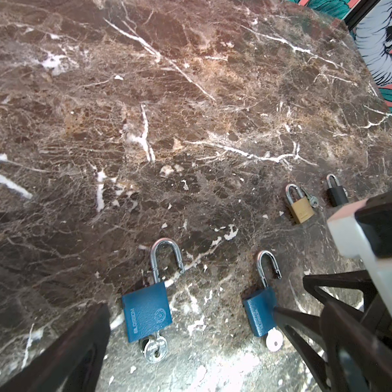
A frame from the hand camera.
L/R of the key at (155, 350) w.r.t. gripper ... left
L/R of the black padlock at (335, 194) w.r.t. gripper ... right
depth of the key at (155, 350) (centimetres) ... 18.5
